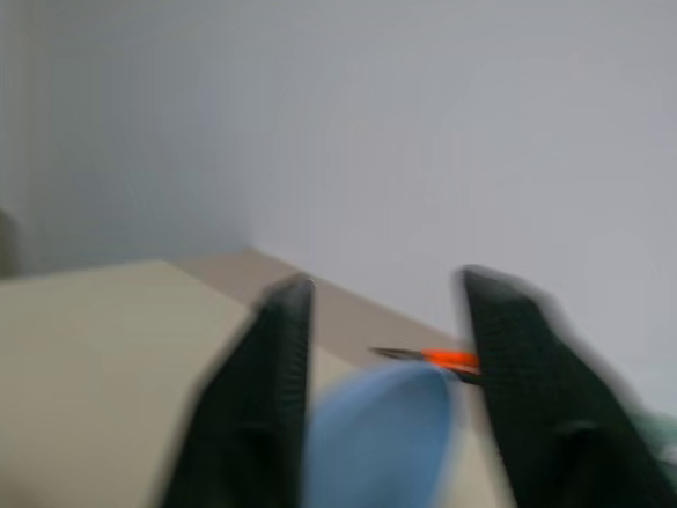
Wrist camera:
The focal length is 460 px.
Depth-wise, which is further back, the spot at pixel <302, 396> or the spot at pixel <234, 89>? The spot at pixel <234, 89>.
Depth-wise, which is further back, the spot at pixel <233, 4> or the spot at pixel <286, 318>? The spot at pixel <233, 4>.
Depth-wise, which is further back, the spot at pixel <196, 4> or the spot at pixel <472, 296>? The spot at pixel <196, 4>.
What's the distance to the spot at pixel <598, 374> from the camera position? ~0.07 m.
